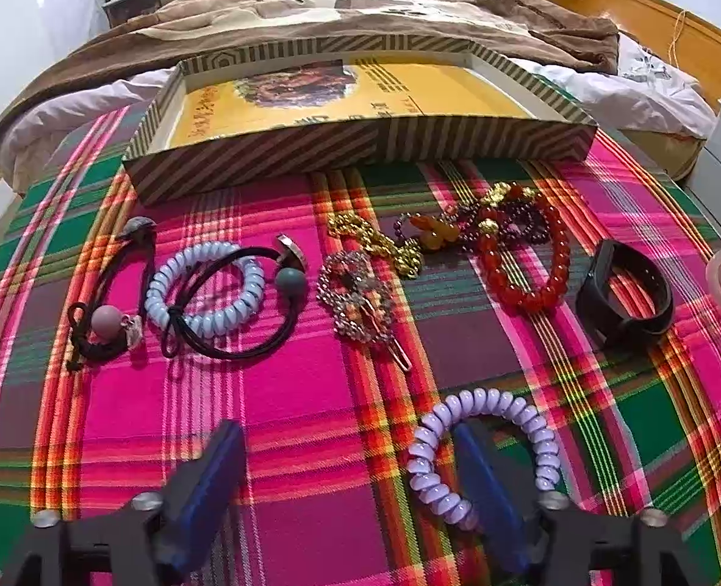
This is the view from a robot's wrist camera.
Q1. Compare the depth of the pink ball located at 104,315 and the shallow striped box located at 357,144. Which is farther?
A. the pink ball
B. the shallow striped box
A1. B. the shallow striped box

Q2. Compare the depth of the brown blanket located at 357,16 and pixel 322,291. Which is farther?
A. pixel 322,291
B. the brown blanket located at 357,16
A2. B. the brown blanket located at 357,16

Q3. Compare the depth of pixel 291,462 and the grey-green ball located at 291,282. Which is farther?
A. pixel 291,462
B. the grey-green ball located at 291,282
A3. B. the grey-green ball located at 291,282

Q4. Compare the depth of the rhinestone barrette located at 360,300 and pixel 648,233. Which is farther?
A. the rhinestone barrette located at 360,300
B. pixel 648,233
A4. B. pixel 648,233

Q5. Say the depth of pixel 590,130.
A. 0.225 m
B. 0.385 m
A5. A. 0.225 m

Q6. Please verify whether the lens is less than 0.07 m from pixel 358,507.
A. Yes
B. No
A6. B. No

